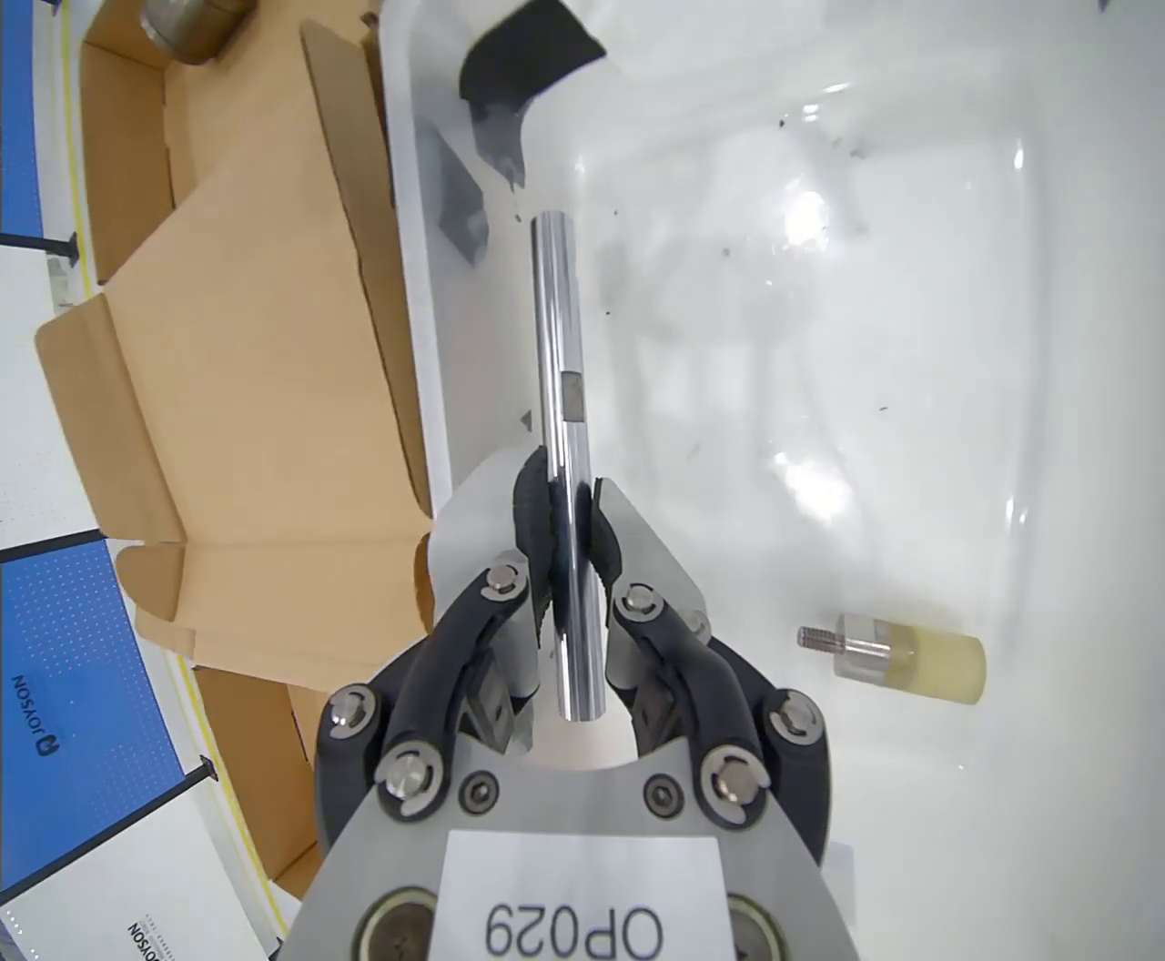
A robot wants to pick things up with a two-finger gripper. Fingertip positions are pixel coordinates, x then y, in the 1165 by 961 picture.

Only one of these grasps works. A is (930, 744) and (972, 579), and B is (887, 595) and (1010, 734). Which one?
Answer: A

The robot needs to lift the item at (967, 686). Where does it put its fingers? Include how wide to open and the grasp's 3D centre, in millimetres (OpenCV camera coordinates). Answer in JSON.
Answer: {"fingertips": [[874, 699], [903, 596]], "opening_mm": 47, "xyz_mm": [132, 65, 171]}

